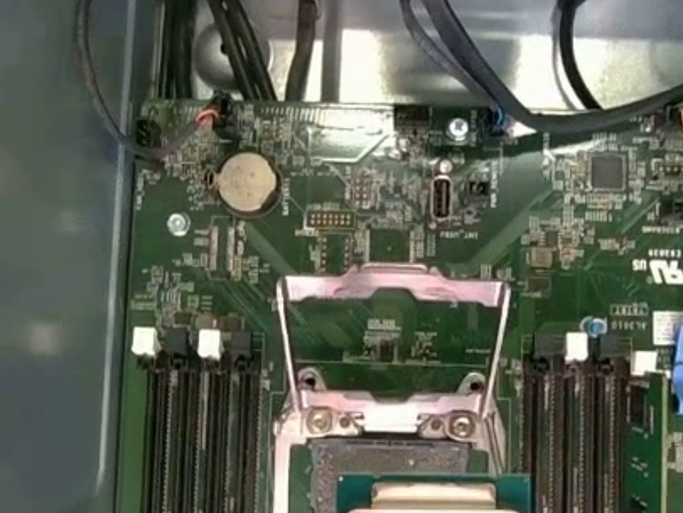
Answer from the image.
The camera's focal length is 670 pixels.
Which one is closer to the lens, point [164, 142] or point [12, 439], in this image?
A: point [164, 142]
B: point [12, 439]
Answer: B
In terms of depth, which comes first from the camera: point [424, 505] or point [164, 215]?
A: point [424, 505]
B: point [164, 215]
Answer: A
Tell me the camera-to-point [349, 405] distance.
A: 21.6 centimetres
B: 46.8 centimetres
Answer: A
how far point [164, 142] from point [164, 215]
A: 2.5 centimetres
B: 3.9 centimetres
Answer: A
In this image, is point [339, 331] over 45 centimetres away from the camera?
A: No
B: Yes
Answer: A
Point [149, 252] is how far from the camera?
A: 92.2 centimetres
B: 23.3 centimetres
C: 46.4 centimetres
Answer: B
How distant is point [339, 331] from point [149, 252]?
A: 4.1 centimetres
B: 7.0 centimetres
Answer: B
